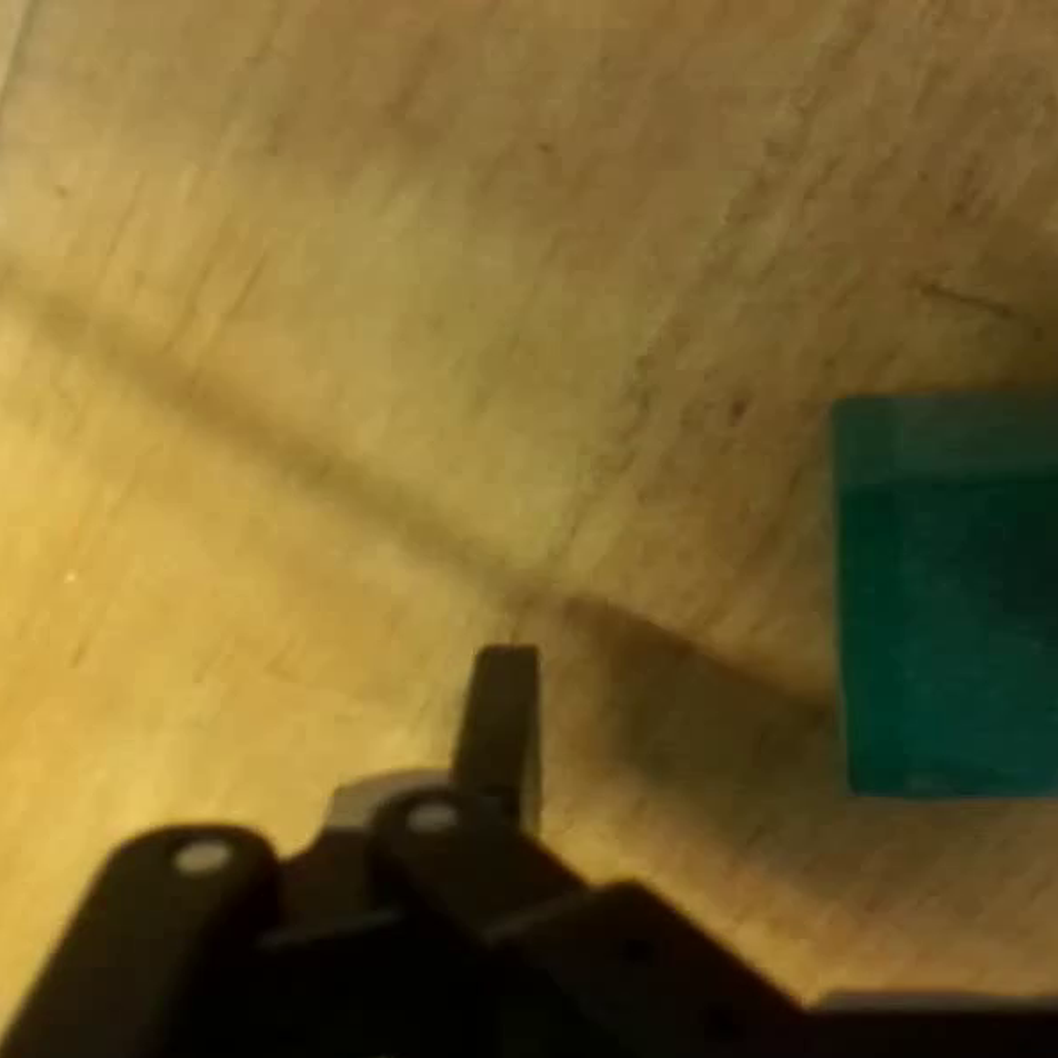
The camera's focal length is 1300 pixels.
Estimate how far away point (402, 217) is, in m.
0.19
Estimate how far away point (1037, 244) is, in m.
0.18
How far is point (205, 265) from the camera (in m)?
0.20
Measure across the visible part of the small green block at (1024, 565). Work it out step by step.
Physical size ≈ 5.2 cm
Edges: (1020, 393), (1031, 794)
Apparent size = √((1031 - 1020)² + (794 - 393)²) = 401 px
